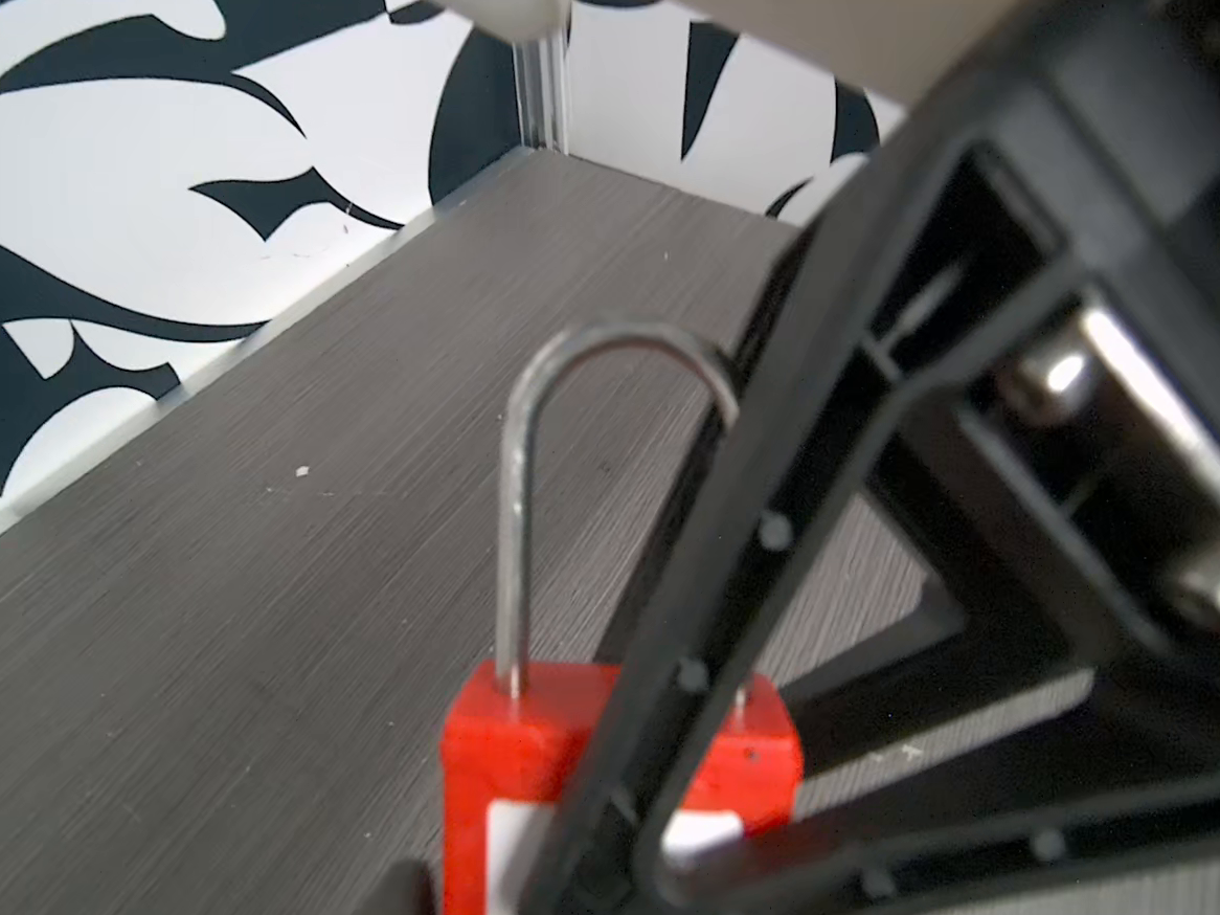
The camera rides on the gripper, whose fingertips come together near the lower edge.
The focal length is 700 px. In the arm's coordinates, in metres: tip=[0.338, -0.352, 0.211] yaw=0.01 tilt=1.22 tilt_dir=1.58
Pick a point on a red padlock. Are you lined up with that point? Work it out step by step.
Red padlock: at (504, 763)
Going straight down, the gripper lands at: (615, 909)
Error right in the image ≈ -0.011 m
Error up in the image ≈ 0.004 m
Image right, in the arm's axes = (cos(yaw), sin(yaw)) = (cos(0.01), sin(0.01)) = (1.000, 0.010)
Image up, in the arm's axes = (-sin(yaw), cos(yaw)) = (-0.010, 1.000)
Move = error right × image right + error up × image up = -0.011 × (1.000, 0.010) + 0.004 × (-0.010, 1.000) = (-0.011, 0.004) m
Target = tip + move = (0.338, -0.352) + (-0.011, 0.004) = (0.327, -0.348) m
Distance to move = √((-0.011)² + 0.004²) = 0.012 m
Lined up (within 0.02 m)? 0.012 < 0.02, so yes
